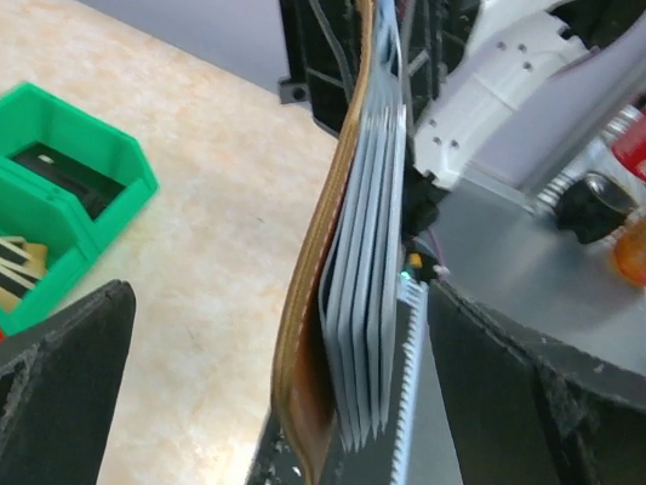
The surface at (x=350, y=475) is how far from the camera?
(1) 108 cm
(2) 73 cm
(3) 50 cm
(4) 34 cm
(3) 50 cm
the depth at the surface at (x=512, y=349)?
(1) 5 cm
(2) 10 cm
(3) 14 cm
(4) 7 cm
(2) 10 cm
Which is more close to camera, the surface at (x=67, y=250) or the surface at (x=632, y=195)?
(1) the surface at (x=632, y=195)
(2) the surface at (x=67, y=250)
(2) the surface at (x=67, y=250)
